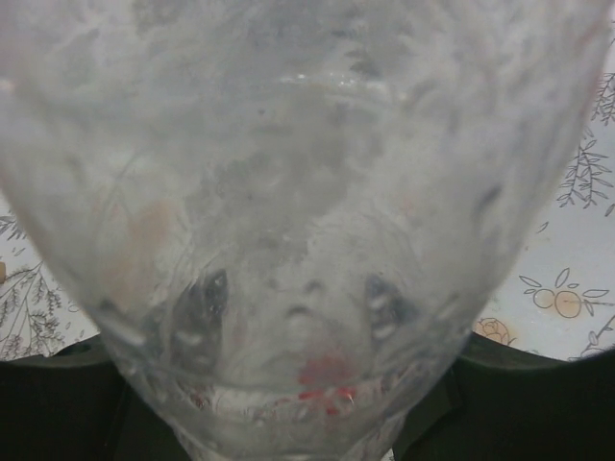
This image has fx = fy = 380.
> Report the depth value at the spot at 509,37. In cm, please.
Its depth is about 24.6 cm.
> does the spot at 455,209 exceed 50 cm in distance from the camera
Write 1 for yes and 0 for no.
0
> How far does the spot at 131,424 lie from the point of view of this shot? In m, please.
Its depth is about 0.086 m.
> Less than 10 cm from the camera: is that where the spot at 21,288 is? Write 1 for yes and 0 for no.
0
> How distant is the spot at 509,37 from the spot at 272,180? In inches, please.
Just about 7.2 in.
